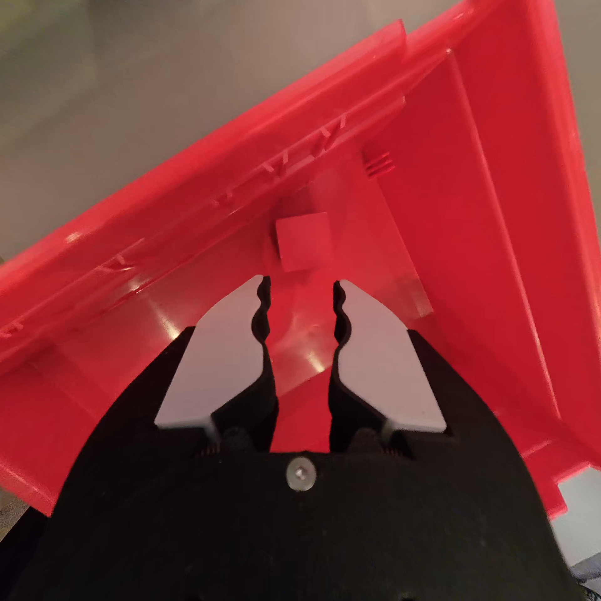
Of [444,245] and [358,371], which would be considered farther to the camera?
[444,245]

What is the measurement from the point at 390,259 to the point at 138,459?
174 millimetres

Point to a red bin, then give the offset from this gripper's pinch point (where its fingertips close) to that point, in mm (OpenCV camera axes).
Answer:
(487, 227), offset (83, -22, -32)

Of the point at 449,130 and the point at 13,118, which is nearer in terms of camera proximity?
the point at 449,130

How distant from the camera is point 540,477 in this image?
0.136m

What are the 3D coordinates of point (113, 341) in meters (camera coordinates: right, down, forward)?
(-0.129, 0.028, 0.174)

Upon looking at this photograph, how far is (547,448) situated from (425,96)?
19.3cm

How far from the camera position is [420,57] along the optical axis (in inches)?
3.01

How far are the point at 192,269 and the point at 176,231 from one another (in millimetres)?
72

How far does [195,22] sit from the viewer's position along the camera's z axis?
0.439 feet

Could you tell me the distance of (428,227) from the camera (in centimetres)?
14.6

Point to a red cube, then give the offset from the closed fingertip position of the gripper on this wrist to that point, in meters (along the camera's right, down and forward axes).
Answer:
[302,241], offset (0.001, -0.023, -0.003)

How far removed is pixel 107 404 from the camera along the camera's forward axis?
0.187 m

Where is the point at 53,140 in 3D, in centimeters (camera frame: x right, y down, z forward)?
(-13.8, -8.9, 14.1)

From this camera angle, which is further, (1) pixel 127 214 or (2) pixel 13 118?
(2) pixel 13 118

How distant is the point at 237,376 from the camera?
0.241 ft

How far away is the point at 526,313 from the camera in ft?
0.393

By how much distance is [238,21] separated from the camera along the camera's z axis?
136 mm

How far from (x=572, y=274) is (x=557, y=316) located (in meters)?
0.024
